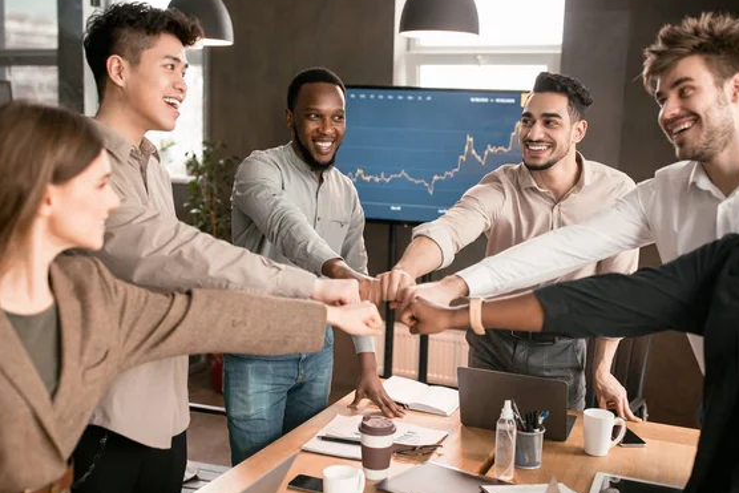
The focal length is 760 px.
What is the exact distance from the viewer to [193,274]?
1.74 metres

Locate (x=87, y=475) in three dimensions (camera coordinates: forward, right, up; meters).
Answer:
(1.68, -0.63, -0.51)

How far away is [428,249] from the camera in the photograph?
8.47ft

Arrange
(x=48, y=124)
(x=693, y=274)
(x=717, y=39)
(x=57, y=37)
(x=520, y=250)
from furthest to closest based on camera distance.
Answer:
1. (x=57, y=37)
2. (x=520, y=250)
3. (x=717, y=39)
4. (x=693, y=274)
5. (x=48, y=124)

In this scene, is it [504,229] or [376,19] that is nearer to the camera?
[504,229]

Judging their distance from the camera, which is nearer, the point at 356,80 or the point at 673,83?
the point at 673,83

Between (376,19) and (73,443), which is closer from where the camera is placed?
(73,443)

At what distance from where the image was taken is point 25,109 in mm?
1329

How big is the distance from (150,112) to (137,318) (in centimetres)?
68

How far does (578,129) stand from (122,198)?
164 cm

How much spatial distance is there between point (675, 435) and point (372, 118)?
9.12 ft

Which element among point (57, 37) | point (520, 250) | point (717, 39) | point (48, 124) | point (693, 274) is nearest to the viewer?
point (48, 124)

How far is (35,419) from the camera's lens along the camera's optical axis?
130cm

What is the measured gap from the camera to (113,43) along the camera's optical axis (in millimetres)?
1985

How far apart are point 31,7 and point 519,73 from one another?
3035mm

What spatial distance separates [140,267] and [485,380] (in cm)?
100

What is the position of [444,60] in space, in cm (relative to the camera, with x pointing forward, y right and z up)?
(497, 49, 122)

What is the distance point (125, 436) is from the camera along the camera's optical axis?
1706 millimetres

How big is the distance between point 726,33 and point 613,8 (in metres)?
2.47

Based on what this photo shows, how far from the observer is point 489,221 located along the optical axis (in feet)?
8.84

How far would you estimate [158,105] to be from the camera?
6.54 feet

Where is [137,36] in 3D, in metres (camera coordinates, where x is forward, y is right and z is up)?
(2.00, -0.61, 0.56)

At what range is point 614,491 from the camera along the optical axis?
1792 millimetres
